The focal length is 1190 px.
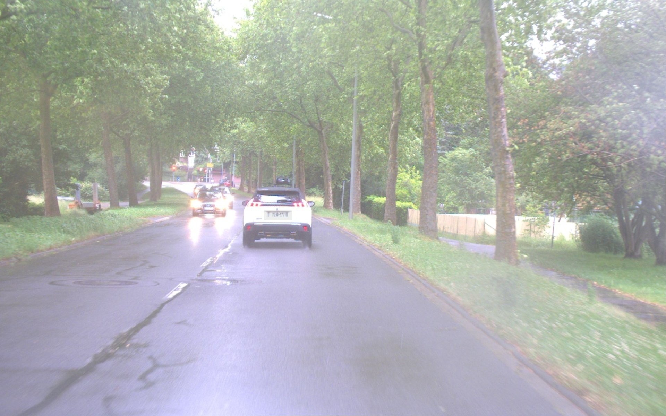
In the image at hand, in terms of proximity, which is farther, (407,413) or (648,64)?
(648,64)

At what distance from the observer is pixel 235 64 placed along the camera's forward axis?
220ft

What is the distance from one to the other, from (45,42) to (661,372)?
125 feet

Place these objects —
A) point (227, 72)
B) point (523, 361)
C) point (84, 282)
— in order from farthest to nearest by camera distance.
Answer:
point (227, 72) > point (84, 282) > point (523, 361)

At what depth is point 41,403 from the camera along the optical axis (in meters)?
8.26

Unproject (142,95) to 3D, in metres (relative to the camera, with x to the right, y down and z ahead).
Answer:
(-7.78, -4.44, 49.16)

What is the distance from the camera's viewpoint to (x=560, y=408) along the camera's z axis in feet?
28.3

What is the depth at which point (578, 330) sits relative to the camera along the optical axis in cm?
1203

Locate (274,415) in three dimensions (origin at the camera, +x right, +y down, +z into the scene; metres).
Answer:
(-0.39, 1.45, 8.19)

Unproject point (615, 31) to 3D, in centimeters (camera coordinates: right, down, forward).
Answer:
(984, -592, 4107)

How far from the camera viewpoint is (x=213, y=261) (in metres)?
23.8

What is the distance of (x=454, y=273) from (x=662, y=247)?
28.1 m

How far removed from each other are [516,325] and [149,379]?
467 centimetres

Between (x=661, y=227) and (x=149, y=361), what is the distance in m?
38.0

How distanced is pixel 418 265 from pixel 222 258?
464 cm

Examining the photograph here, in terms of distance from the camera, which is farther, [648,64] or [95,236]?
[648,64]

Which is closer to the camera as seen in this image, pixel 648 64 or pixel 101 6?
pixel 101 6

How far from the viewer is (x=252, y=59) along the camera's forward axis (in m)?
67.5

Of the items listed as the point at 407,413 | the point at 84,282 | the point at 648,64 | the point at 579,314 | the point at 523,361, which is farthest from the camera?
the point at 648,64

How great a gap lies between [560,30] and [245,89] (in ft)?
143

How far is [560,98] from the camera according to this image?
4368 cm

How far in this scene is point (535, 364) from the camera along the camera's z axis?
10400mm

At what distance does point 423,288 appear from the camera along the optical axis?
18708mm
